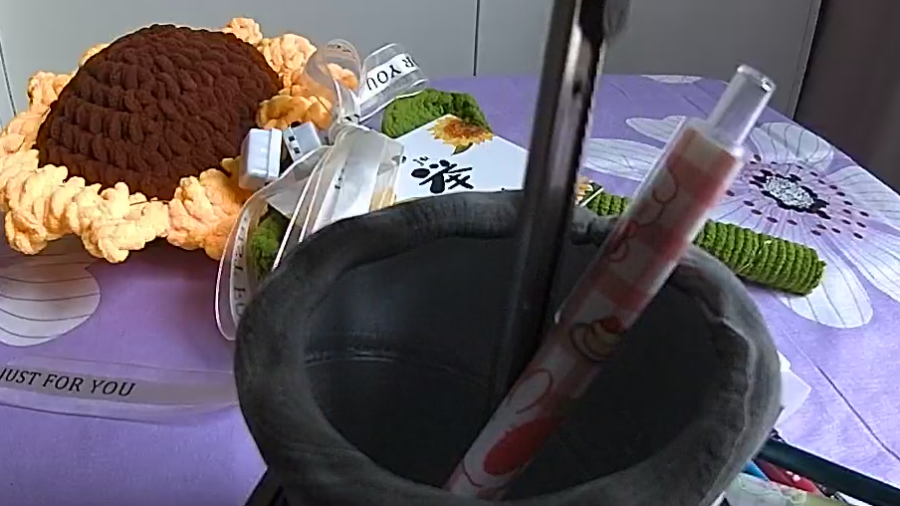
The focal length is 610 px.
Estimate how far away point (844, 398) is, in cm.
20.5
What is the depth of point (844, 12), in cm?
73.9
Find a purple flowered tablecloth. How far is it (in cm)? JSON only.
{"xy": [75, 478], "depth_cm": 15.5}
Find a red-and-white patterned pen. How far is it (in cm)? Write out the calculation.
Position in the image: (622, 279)
Opposite edges: (586, 268), (645, 308)
Span in pixels = √((645 - 586)² + (308 - 268)²) = 71 px
Physical span ≈ 1.0 cm
Depth = focal length · physical span / span in pixels = 610 · 1.0 / 71 = 8.6 cm
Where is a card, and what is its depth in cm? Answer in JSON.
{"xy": [458, 169], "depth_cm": 25.3}
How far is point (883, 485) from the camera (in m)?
0.140
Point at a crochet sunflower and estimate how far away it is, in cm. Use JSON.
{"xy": [144, 129], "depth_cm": 22.0}
